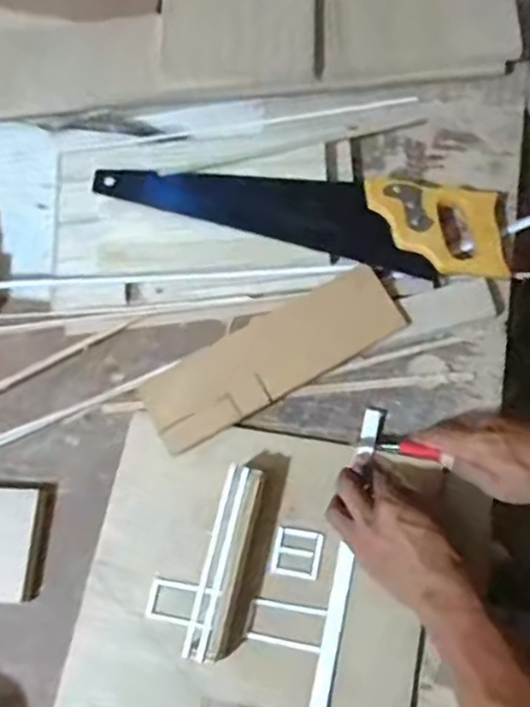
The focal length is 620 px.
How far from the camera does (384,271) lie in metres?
0.631

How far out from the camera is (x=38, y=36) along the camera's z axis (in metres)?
0.782

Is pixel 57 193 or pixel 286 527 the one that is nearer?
pixel 286 527

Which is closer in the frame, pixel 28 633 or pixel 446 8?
pixel 28 633

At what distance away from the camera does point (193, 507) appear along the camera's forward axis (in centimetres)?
60.0

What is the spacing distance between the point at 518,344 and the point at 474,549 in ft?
3.141

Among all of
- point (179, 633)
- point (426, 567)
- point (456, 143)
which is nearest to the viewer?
point (426, 567)

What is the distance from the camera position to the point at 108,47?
0.754 metres

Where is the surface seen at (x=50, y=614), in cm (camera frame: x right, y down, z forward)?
(-19.4, 24.9, 60.6)

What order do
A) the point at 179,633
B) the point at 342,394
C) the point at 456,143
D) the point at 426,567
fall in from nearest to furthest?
the point at 426,567, the point at 179,633, the point at 342,394, the point at 456,143

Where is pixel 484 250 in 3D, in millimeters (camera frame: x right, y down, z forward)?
(226, -102, 616)

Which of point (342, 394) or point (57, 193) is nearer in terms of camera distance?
point (342, 394)

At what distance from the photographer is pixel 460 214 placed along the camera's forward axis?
644 mm

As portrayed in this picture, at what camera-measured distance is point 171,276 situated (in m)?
0.669

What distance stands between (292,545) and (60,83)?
22.57 inches

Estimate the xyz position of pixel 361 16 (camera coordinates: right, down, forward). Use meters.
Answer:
(0.115, -0.363, 0.717)

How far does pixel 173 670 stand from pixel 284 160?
1.678 feet

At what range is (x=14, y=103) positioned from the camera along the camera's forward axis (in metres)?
0.802

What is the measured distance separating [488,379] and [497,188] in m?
0.214

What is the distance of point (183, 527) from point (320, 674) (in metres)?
0.184

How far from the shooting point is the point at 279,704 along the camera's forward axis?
1.724 feet

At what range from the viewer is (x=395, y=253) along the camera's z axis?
63.3 centimetres

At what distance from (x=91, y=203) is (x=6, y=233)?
4.11 inches
